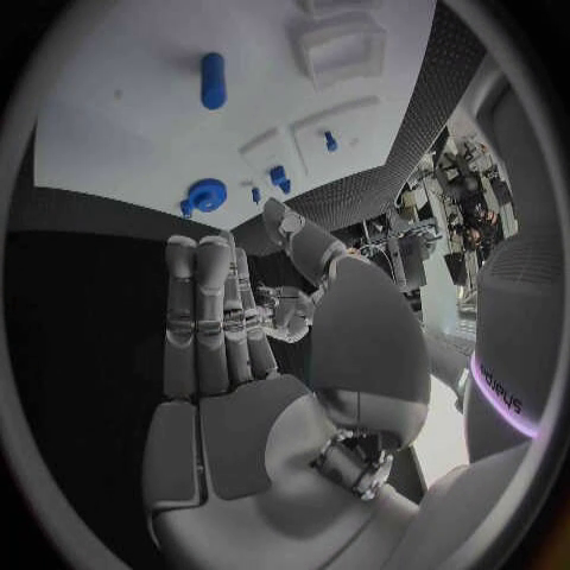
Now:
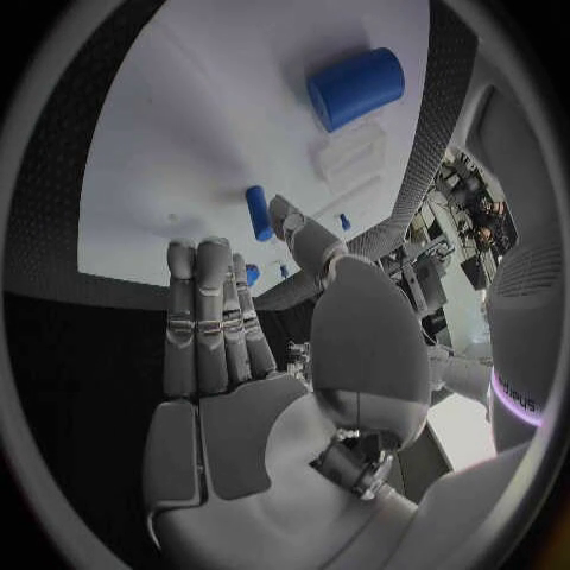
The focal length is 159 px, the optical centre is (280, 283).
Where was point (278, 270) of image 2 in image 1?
[249, 194]
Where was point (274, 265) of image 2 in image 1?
[246, 188]
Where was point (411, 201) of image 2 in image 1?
[408, 156]
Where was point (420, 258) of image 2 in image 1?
[406, 235]
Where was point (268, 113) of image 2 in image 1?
out of view
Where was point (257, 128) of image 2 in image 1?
out of view
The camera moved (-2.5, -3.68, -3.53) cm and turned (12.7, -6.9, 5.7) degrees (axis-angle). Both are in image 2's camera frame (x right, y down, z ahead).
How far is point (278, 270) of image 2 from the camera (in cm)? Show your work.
Match in image 1: (249, 194)
Lens distortion: too large to triangulate
Depth ~ 33.7 cm
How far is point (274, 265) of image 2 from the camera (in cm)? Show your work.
Match in image 1: (246, 188)
Lens distortion: too large to triangulate
Depth ~ 30.8 cm
